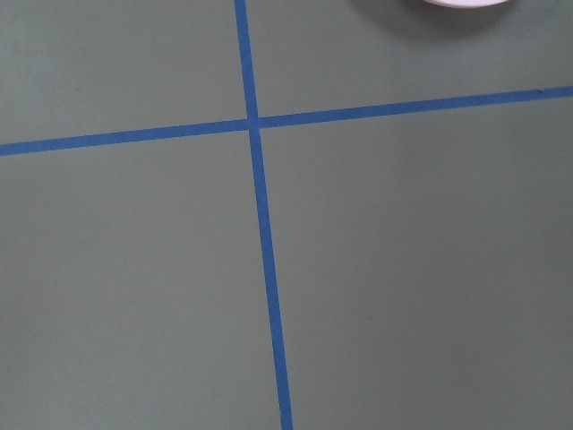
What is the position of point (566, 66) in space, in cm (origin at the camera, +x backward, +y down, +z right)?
(-39.1, -14.2, 26.5)

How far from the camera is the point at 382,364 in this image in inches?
14.72

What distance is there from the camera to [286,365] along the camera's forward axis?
0.371 metres

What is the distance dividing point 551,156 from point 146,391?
42.7cm

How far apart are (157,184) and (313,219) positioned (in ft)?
0.474

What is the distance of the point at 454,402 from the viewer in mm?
375

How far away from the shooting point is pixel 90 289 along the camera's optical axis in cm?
36.8

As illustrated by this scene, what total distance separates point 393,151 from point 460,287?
13.8 cm

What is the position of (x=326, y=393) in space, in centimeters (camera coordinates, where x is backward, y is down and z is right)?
(-37.1, 15.8, 3.6)

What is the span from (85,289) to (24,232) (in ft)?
0.244

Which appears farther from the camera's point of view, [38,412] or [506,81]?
[506,81]

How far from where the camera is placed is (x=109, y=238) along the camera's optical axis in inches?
14.57

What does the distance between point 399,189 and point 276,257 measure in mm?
129

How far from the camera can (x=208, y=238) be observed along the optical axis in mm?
373

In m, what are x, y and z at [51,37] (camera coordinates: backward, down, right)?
(-0.376, -0.163, -0.214)

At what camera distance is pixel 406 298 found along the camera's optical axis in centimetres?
37.7

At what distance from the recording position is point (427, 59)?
38.7 centimetres

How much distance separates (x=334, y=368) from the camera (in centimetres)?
37.2

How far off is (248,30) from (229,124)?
8.9 centimetres
